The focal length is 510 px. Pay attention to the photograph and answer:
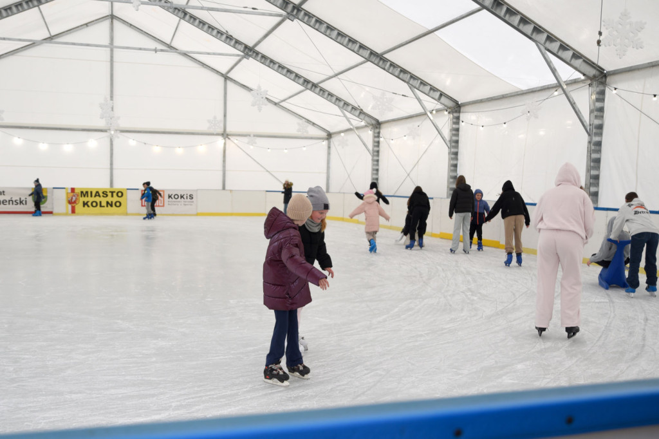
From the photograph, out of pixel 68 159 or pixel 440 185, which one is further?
pixel 68 159

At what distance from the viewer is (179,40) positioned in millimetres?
21328

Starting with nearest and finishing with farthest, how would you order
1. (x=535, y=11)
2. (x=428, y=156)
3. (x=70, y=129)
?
(x=535, y=11), (x=428, y=156), (x=70, y=129)

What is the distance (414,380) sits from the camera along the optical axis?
3.22 meters

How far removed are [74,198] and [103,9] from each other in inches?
308

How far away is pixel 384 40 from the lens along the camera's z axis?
13.4 metres

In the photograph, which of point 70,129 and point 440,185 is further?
point 70,129

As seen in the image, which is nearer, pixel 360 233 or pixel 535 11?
pixel 535 11

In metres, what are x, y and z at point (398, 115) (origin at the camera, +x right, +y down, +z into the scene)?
(2.50, -3.79, 18.67)

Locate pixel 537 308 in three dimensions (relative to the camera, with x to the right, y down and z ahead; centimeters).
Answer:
(175, 75, 432)

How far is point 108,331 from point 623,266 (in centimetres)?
608

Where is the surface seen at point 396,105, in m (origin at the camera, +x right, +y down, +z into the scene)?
(2.29, -3.91, 17.61)

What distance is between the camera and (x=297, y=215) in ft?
10.2

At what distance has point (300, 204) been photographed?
10.2 feet

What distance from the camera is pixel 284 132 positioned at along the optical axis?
80.0 ft

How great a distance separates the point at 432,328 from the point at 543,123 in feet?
29.8

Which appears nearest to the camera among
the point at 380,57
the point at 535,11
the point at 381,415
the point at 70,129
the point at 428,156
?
the point at 381,415

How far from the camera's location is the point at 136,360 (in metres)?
3.53

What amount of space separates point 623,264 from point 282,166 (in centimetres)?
1924

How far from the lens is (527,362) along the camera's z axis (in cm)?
365

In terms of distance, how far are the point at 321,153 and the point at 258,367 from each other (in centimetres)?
2218

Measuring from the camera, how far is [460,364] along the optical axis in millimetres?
3572

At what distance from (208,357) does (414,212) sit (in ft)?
24.8
